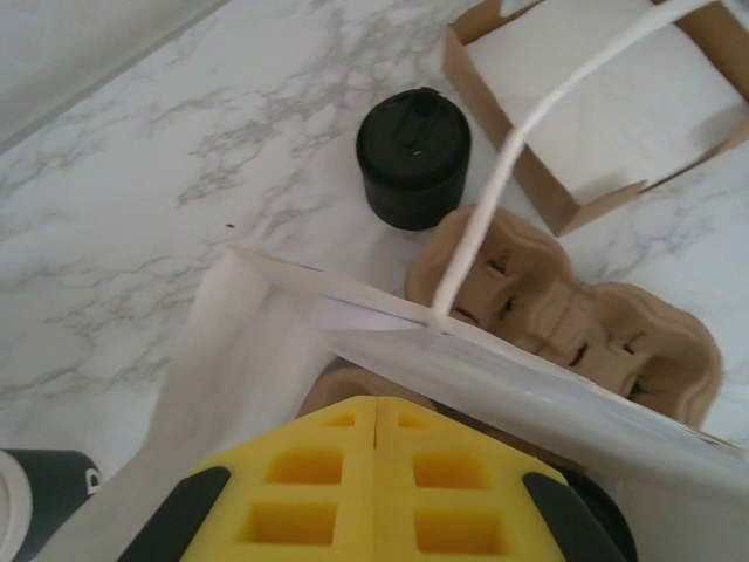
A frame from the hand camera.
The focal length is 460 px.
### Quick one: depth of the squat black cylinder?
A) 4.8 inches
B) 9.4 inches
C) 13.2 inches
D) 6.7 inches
C

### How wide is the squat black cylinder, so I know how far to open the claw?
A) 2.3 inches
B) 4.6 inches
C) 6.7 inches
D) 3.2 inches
D

